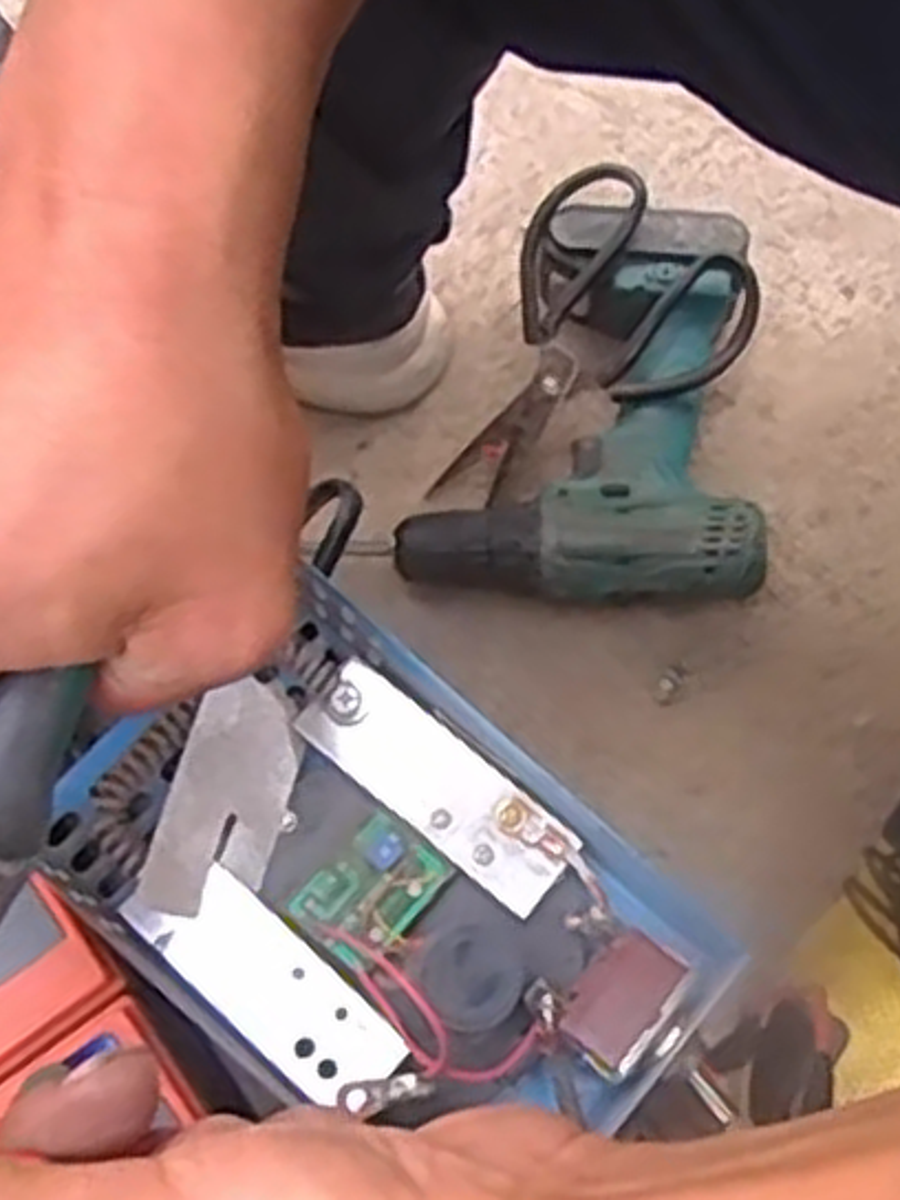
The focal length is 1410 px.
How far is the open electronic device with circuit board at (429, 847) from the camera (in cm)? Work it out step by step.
Edges: (146, 714), (616, 1134)
Real span across the view ≈ 15.1 cm
Span in pixels = √((616 − 146)² + (1134 − 714)²) = 630 px
Depth = focal length × real span / span in pixels = 1410 × 15.1 / 630 = 33.8 cm
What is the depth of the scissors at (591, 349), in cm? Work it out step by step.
Edges: (620, 163), (489, 505)
Real span across the view ≈ 19.2 cm
Span in pixels = √((620 − 489)² + (505 − 163)²) = 366 px
Depth = focal length × real span / span in pixels = 1410 × 19.2 / 366 = 74.0 cm
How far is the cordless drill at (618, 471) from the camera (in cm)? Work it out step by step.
Edges: (580, 205), (580, 604)
Real span across the view ≈ 20.5 cm
Span in pixels = 604 − 205 = 399 px
Depth = focal length × real span / span in pixels = 1410 × 20.5 / 399 = 72.4 cm
